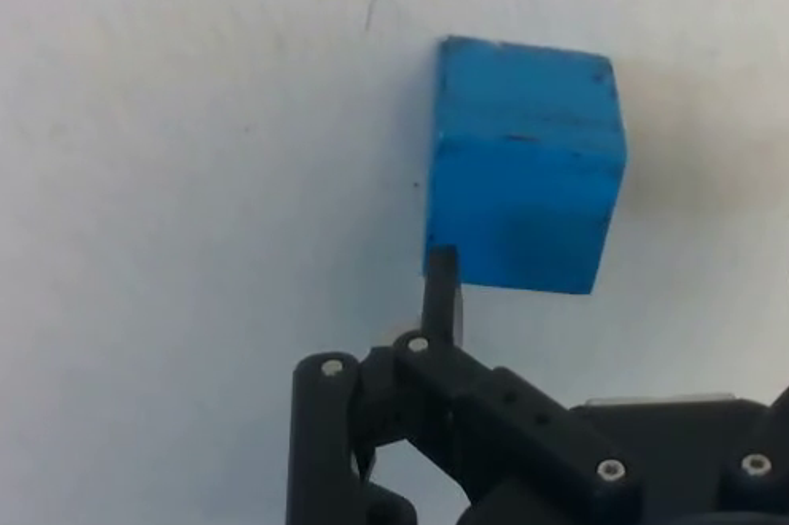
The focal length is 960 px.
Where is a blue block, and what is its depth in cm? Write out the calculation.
Pixel: (525, 166)
Opposite edges: (515, 289), (537, 46)
Apparent size = √((537 − 515)² + (289 − 46)²) = 244 px
Real size ≈ 6.9 cm
Distance from the camera = focal length × real size ÷ apparent size = 960 × 6.9 ÷ 244 = 27.1 cm
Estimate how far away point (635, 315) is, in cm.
35.7
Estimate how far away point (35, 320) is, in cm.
35.4
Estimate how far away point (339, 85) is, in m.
0.29
